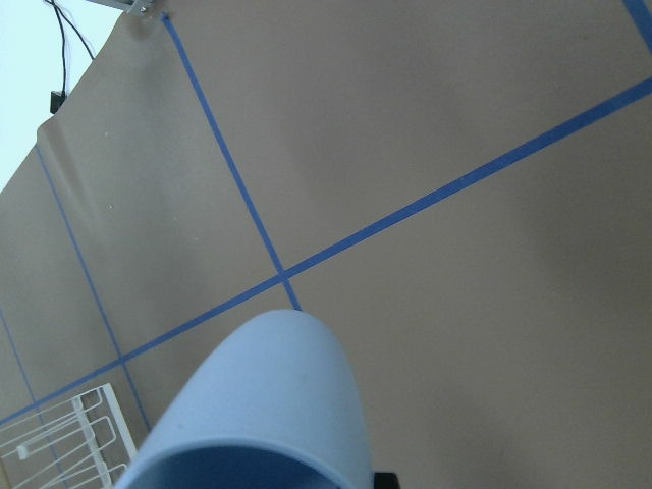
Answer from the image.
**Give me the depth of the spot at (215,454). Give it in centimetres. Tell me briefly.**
Looking through the camera, the spot at (215,454) is about 15.5 centimetres away.

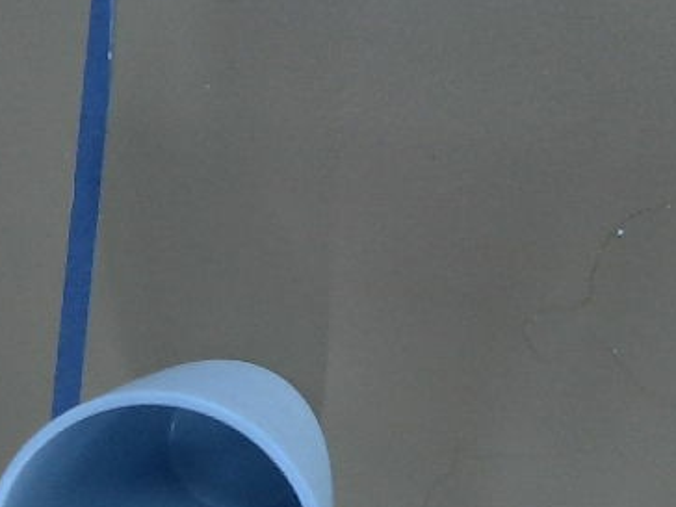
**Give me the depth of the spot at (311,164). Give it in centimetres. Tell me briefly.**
Looking through the camera, the spot at (311,164) is about 29.0 centimetres away.

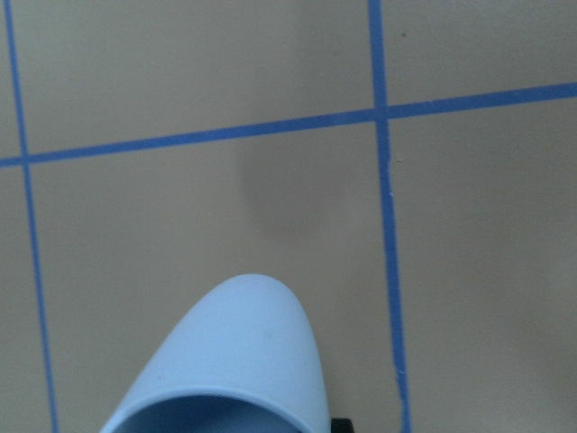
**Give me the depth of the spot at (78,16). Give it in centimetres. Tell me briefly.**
Looking through the camera, the spot at (78,16) is about 40.5 centimetres away.

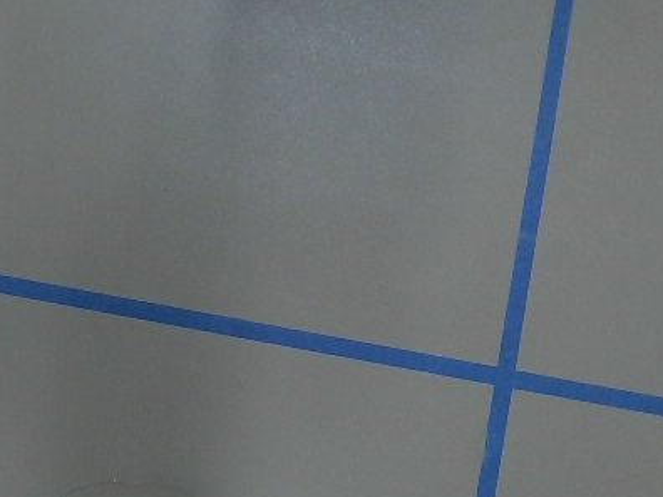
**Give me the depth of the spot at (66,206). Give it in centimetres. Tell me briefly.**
Looking through the camera, the spot at (66,206) is about 41.7 centimetres away.

